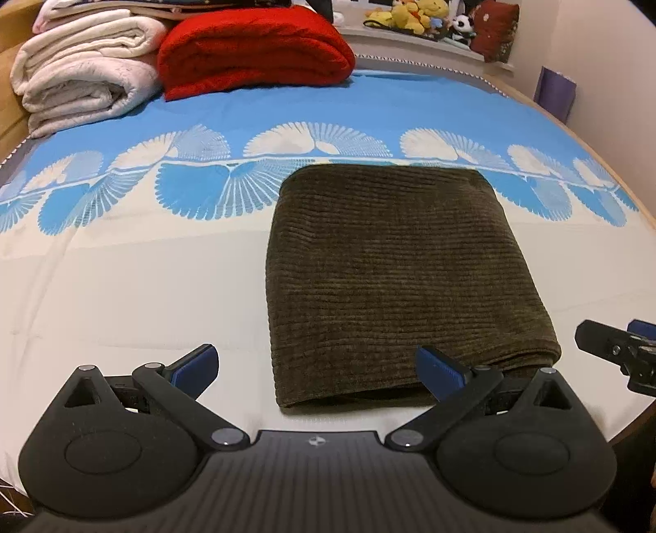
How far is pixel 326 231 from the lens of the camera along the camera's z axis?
0.31 metres

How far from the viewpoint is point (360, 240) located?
307 mm

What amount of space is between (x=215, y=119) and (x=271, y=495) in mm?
766

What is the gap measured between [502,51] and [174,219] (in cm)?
172.8

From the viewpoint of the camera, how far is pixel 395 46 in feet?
3.69

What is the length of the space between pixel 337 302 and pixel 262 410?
12.0cm

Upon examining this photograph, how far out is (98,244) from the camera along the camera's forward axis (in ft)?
1.22

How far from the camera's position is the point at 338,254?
29.5 centimetres

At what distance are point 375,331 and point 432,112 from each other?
761 mm

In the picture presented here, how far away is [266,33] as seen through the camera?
63.1 cm

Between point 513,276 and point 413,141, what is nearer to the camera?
point 513,276

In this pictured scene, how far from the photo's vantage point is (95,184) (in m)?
0.47

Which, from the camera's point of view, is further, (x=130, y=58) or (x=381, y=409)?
(x=130, y=58)

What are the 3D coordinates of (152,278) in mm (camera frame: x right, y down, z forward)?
(-211, 4, 342)

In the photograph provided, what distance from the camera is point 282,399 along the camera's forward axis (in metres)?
0.24

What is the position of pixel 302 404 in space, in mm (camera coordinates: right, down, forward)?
(-18, 118, 261)

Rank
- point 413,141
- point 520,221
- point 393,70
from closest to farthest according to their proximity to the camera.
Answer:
point 520,221 → point 413,141 → point 393,70

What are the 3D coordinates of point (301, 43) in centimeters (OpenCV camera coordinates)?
(-5.6, -64.7, 67.6)

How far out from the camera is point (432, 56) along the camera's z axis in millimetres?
1156

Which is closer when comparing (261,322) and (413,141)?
(261,322)

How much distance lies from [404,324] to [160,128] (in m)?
0.72

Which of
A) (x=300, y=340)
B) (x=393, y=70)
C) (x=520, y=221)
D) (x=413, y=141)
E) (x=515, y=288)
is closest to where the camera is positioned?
(x=300, y=340)

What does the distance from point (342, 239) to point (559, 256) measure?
1.313 ft
